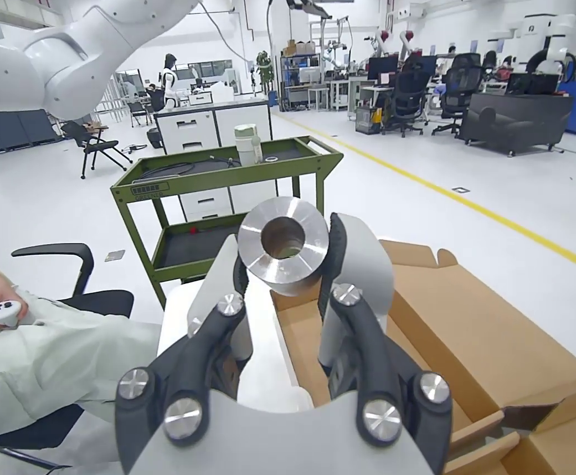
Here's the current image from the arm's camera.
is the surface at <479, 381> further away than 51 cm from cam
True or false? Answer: false
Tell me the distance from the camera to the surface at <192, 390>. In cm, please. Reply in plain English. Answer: It's about 6.3 cm away.
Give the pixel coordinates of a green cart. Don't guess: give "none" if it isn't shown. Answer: <215, 177>
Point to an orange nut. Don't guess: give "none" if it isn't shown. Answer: none
